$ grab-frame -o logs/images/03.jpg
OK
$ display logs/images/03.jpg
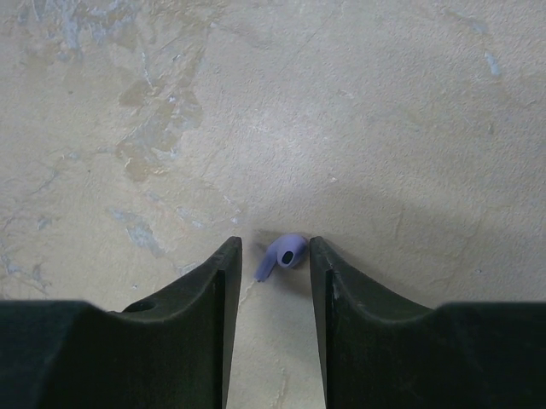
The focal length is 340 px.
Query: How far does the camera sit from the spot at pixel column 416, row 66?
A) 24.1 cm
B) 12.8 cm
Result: B)
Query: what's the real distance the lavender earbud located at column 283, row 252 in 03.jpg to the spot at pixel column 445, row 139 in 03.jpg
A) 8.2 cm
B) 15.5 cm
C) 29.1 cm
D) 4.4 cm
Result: A)
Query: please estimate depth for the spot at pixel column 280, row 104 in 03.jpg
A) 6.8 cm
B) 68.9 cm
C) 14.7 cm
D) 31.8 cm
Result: C)
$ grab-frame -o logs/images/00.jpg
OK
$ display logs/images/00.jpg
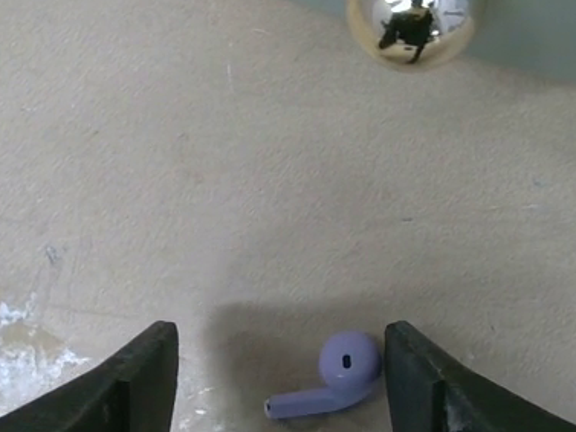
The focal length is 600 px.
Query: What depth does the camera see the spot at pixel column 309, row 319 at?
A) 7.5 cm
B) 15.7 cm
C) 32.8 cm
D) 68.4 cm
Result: B)
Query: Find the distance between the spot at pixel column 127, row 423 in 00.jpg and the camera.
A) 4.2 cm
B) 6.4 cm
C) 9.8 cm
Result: C)
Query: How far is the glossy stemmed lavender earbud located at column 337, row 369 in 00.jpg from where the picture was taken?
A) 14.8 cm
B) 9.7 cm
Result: A)
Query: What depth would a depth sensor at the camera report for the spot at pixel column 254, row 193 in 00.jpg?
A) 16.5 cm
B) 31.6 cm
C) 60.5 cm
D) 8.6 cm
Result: A)
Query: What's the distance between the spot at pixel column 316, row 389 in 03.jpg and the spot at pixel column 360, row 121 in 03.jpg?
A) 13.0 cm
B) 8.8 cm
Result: A)
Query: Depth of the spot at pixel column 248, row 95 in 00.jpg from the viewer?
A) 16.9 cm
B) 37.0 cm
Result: A)
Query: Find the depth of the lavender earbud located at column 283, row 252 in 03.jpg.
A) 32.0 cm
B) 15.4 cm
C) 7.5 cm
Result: B)
